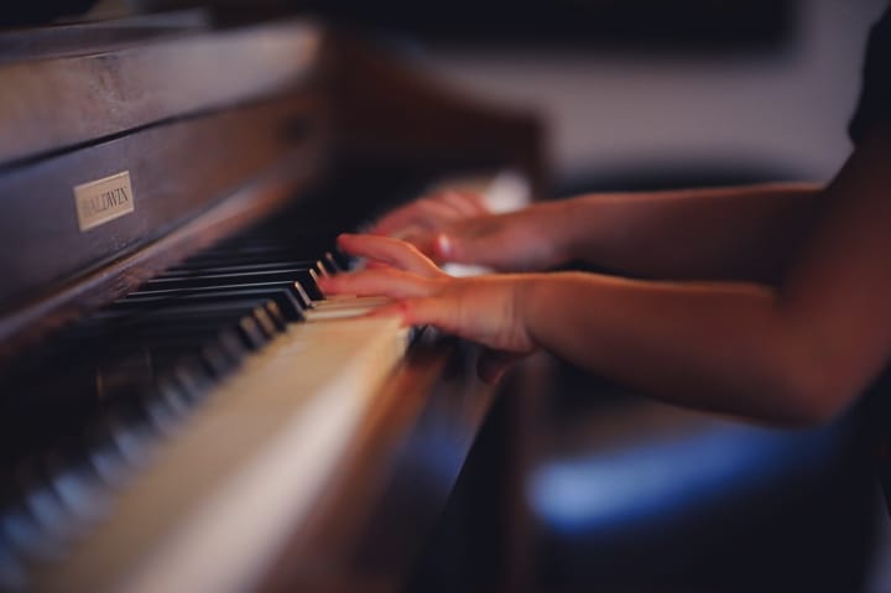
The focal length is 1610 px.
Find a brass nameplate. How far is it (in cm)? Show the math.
Location: (103, 199)
Endpoints: (78, 216), (129, 183)
Apparent size = √((129 - 78)² + (216 - 183)²) = 61 px
Physical size ≈ 2.7 cm
Depth = focal length × physical size / apparent size = 1610 × 2.7 / 61 = 71.3 cm
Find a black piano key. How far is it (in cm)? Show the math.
Location: (214, 290)
Endpoints: (123, 300), (318, 292)
Apparent size = √((318 - 123)² + (300 - 292)²) = 195 px
Physical size ≈ 8.7 cm
Depth = focal length × physical size / apparent size = 1610 × 8.7 / 195 = 71.8 cm
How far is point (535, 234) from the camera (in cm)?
86.8
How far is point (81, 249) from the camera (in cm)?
69.9
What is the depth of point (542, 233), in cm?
86.9
